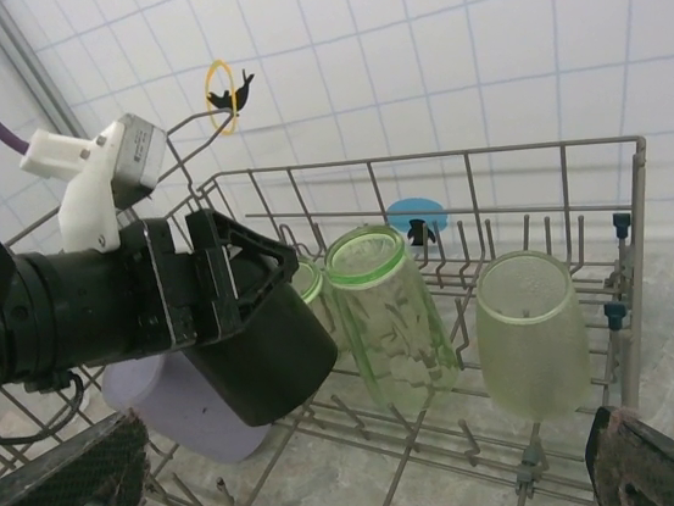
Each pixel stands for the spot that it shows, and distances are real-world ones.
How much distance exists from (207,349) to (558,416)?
0.25 meters

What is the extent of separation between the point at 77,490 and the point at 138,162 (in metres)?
0.21

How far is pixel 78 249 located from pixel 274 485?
0.28 m

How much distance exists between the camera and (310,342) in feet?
0.98

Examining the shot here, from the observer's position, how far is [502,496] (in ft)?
1.13

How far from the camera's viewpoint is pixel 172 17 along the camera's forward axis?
62.8cm

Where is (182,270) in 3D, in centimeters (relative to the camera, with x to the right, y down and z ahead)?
(-7.6, 0.8, 23.8)

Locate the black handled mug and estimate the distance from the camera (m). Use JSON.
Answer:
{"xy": [262, 349], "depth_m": 0.277}

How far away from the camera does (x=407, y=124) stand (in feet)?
1.91

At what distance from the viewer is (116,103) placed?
76.4cm

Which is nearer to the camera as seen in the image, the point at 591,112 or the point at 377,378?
the point at 377,378

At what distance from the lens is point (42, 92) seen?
2.553ft

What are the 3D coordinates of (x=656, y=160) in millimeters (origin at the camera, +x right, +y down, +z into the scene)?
(336, -98, 486)

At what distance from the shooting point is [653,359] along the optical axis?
395mm

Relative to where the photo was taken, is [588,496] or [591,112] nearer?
[588,496]

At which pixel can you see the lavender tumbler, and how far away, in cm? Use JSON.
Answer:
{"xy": [170, 410], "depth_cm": 34.3}

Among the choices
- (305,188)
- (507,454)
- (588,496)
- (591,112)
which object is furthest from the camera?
(305,188)

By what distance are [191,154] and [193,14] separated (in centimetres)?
18.5

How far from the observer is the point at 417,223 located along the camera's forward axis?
2.183 ft
